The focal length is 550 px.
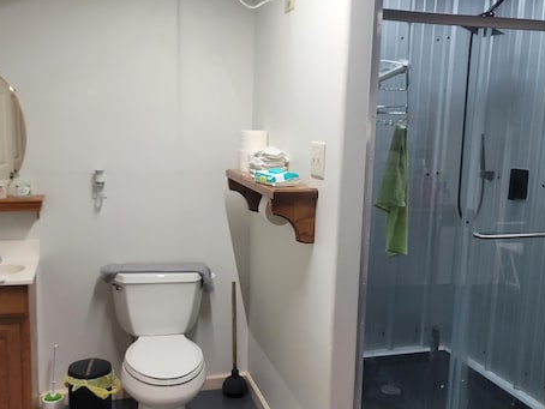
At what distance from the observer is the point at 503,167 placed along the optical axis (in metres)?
2.88

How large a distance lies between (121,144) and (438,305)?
1965mm

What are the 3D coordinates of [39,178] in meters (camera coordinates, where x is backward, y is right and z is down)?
(-2.67, -1.16, -0.13)

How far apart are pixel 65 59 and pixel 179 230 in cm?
103

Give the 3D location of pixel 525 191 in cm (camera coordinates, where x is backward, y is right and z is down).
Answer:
(-283, 126, -7)

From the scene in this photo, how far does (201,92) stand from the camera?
2.86 meters

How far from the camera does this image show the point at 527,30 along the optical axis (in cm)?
257

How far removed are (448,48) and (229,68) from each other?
1.19 meters

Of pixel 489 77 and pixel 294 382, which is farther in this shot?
pixel 489 77

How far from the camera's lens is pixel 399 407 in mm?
2799

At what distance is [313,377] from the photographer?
2220 millimetres

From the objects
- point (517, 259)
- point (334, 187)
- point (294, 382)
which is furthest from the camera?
point (517, 259)

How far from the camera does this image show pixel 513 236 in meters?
2.80

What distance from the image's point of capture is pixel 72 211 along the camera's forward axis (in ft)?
8.99

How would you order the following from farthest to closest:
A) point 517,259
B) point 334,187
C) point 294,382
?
point 517,259 > point 294,382 > point 334,187

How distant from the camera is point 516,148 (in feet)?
9.29

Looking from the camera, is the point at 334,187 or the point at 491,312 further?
the point at 491,312

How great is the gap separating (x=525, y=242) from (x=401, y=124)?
89 centimetres

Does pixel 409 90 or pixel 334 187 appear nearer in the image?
pixel 334 187

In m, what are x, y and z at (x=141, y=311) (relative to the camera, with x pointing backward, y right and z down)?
(-2.72, -0.66, 0.54)

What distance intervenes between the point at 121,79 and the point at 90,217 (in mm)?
719

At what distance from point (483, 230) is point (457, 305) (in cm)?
45

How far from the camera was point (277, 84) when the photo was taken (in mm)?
2569
